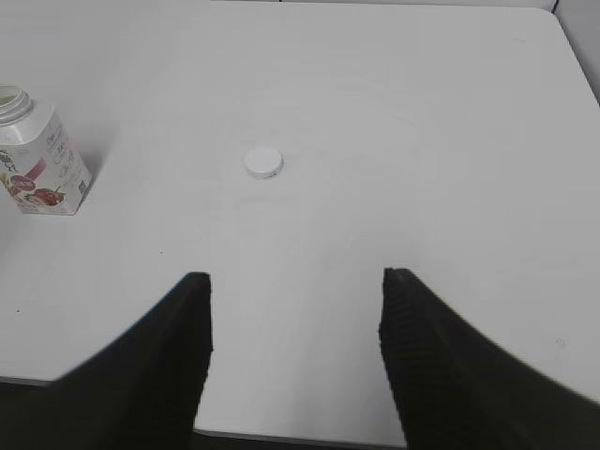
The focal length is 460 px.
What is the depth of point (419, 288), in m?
0.105
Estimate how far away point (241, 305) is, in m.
0.383
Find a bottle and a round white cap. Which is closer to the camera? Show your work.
Bottle: at (44, 175), depth ≈ 39.3 cm
Round white cap: at (263, 161), depth ≈ 48.3 cm
Compare the depths: 39.3 < 48.3
Closer to the camera: bottle
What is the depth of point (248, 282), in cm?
39.7
